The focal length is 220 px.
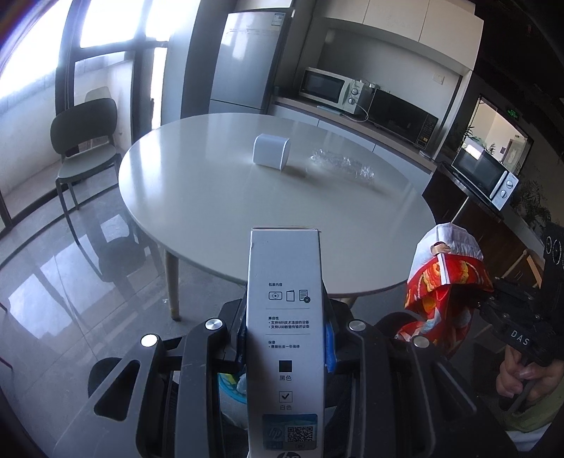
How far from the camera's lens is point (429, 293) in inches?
5.16

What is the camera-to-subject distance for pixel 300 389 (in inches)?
2.76

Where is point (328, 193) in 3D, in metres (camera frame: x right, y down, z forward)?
(0.076, -0.070, 0.376)

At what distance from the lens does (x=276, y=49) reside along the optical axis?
40.66 inches

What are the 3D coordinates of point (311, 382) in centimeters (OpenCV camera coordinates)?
(1.1, 6.0, 7.2)

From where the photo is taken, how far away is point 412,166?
107.0 centimetres

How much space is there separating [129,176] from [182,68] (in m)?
1.622

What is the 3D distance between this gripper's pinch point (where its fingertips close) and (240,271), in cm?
9.3

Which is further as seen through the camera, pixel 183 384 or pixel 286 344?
pixel 286 344

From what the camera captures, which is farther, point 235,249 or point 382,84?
point 382,84

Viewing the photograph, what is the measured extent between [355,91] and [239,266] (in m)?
1.421

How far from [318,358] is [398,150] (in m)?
1.301

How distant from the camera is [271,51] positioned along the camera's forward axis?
1.041 meters

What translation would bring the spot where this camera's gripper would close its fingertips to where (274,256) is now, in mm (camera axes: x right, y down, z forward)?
(-4, -25, -37)

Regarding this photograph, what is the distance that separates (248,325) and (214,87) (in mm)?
1793

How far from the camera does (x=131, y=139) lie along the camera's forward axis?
1555 millimetres

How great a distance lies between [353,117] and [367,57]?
68.8 centimetres

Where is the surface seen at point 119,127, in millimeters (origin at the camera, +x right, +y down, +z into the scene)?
(-1785, -1140, 1611)

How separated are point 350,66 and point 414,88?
556 millimetres

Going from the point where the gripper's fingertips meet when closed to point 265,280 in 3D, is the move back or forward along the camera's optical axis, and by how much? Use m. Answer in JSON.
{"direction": "back", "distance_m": 0.042}

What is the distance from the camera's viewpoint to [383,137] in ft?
3.563

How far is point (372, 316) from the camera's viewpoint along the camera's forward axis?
103.4cm

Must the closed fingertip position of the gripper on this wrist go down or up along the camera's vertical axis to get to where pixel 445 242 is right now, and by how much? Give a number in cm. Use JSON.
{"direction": "up", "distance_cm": 2.8}

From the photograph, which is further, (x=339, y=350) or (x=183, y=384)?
(x=339, y=350)

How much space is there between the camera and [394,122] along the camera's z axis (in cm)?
112.0

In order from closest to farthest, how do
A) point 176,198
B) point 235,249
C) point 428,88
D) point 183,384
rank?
point 183,384, point 235,249, point 176,198, point 428,88

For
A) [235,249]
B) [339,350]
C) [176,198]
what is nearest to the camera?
[339,350]
